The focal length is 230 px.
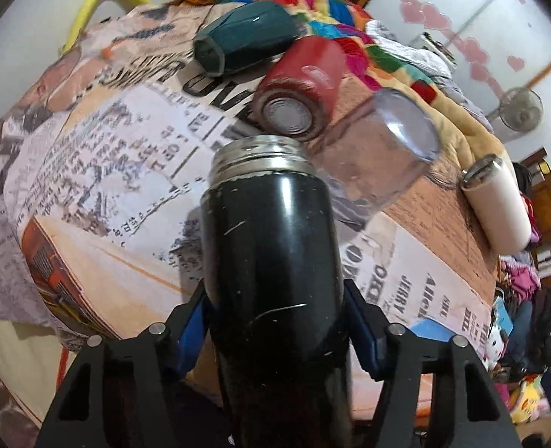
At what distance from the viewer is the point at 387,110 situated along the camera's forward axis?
10.5 centimetres

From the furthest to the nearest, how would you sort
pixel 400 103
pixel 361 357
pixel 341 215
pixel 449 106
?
pixel 449 106
pixel 341 215
pixel 400 103
pixel 361 357

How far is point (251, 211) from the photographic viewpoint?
89 millimetres

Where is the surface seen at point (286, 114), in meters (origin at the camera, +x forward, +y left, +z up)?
(0.146, -0.008, 0.075)

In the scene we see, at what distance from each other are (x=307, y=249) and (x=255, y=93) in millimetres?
118

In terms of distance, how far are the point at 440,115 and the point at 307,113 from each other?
1.916 ft

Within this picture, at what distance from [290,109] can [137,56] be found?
10.93 inches

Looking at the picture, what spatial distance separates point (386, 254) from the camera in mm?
173

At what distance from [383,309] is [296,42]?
240mm

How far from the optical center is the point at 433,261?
0.621 ft

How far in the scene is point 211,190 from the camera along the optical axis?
99 millimetres

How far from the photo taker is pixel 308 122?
0.147 m

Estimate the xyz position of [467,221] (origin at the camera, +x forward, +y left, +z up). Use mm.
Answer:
(235, -261, 3)

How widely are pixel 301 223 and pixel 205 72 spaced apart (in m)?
0.179

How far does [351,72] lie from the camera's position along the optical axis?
15.50 inches

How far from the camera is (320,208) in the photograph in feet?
0.320

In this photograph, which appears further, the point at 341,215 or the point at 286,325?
the point at 341,215

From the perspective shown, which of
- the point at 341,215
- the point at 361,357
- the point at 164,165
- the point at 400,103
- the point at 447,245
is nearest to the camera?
the point at 361,357

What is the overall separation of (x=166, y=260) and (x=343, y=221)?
125mm

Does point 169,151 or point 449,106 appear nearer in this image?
point 169,151

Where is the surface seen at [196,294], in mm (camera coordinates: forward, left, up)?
(98, 36, -32)

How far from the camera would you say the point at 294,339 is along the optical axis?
0.078 meters
